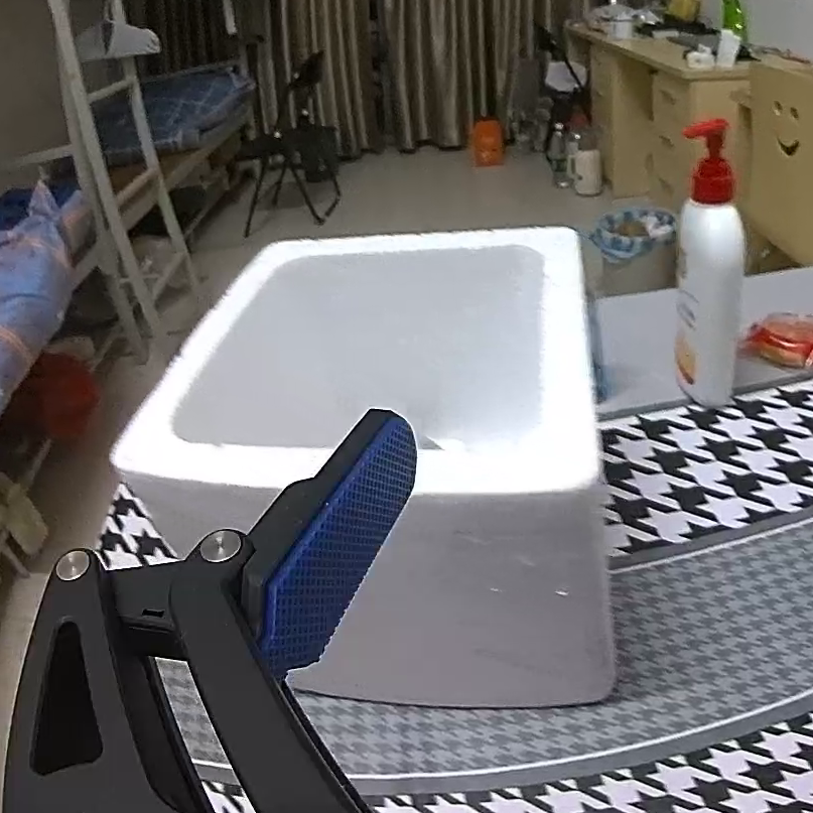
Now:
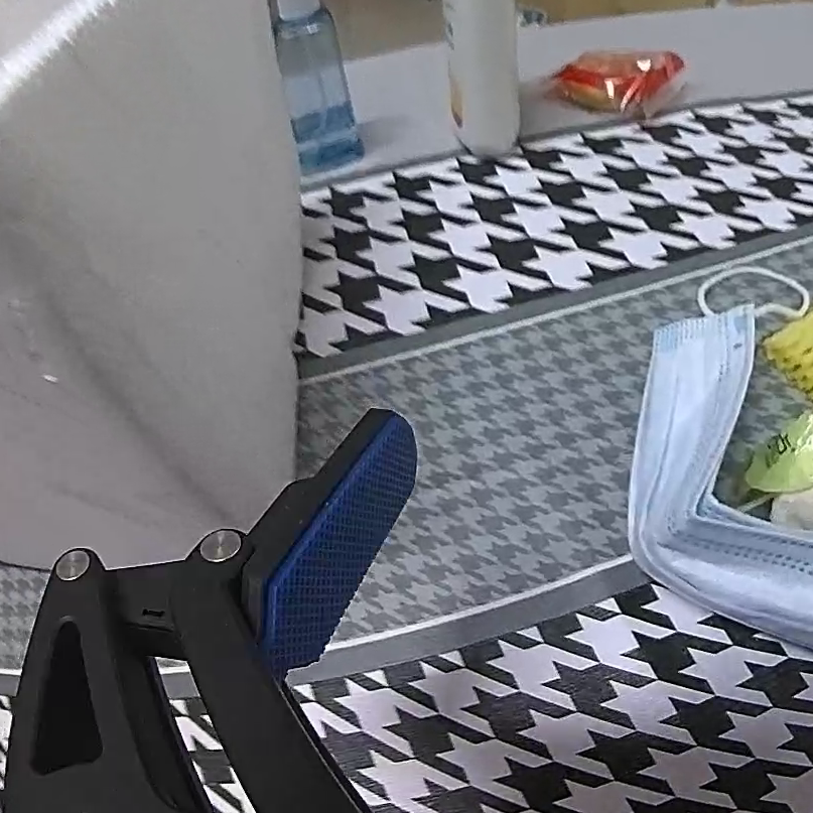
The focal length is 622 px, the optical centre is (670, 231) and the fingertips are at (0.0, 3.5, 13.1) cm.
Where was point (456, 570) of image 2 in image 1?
[731, 692]
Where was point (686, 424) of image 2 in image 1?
out of view
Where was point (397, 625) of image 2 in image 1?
[693, 726]
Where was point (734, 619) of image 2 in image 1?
out of view
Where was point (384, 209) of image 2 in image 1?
[637, 446]
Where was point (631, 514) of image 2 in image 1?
out of view
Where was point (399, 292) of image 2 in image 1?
[664, 512]
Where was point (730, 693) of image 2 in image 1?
out of view
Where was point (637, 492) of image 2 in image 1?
out of view
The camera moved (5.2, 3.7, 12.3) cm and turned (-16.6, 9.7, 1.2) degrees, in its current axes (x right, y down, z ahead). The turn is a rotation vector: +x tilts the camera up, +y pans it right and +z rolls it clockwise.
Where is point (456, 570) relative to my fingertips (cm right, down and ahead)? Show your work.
Same point in image 1: (731, 692)
Lens distortion: too large to triangulate
Estimated depth ~ 15.9 cm
Right of the camera ~ -6.4 cm
Down from the camera ~ 10.2 cm
Offset = (right, down, depth) - fingertips = (-6.4, 10.2, 15.9) - (0.0, 3.5, 13.1) = (-6.4, 6.7, 2.8) cm
Would the fingertips close on that exact spot? no
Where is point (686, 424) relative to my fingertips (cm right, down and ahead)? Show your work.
Same point in image 1: out of view, so can't triangulate
Estimated depth ~ 18.2 cm
Right of the camera ~ 0.5 cm
Down from the camera ~ 5.8 cm
Offset = (right, down, depth) - fingertips = (0.5, 5.8, 18.2) - (0.0, 3.5, 13.1) = (0.5, 2.3, 5.1) cm
Would the fingertips close on that exact spot? no
